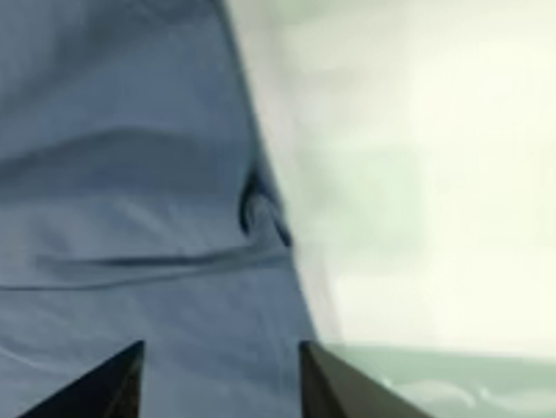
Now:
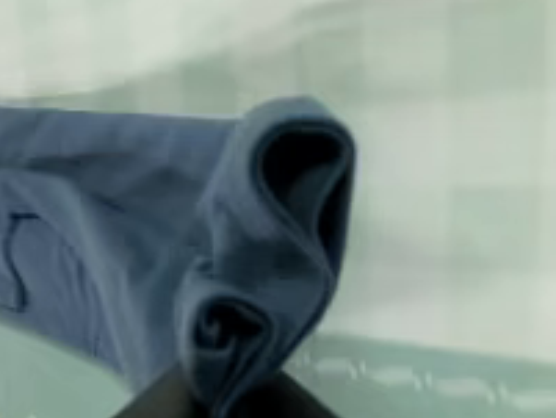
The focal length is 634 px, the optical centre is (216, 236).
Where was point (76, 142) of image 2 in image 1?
out of view
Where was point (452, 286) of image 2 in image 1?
[171, 279]
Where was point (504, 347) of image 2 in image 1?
[232, 328]
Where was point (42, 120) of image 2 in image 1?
out of view
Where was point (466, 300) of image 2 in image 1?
[187, 290]
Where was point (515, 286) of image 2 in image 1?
[221, 276]
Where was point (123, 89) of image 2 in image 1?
out of view
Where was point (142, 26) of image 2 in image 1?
out of view
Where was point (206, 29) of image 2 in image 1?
out of view
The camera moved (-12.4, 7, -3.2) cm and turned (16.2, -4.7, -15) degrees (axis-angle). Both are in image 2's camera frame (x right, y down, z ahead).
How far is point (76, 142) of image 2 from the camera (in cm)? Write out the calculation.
Match in image 1: out of view, so can't triangulate
Depth ≈ 42.3 cm
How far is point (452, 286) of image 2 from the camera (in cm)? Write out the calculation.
Match in image 1: (171, 279)
Lens distortion: small
Without the rotation = (171, 279) rotated by (-16.2, 4.7, 15) degrees = (187, 458)
Parallax in x = 187 − 452 = -265 px
Pixels from centre = 187 − 216 = -29 px
Depth = (focal length × move right − pixels from centre × move ahead) ÷ parallax = (634 × (-12.4) − (-29) × (-3.2)) ÷ (-265) = (-7861.6 − 92.8) ÷ (-265) = -7954.4 ÷ (-265) = 30.0 cm
